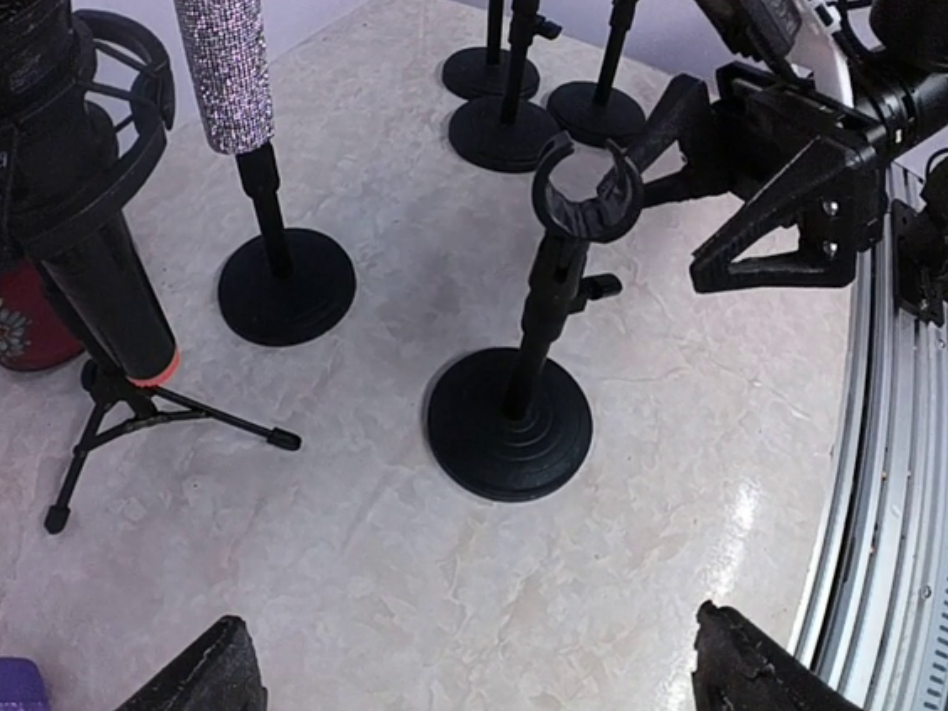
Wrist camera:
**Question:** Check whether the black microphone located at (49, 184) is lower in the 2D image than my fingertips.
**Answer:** no

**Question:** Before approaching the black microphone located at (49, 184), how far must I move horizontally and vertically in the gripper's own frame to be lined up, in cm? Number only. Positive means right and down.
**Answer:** (-11.5, -7.2)

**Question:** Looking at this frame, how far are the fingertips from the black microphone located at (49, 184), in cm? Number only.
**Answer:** 15.5

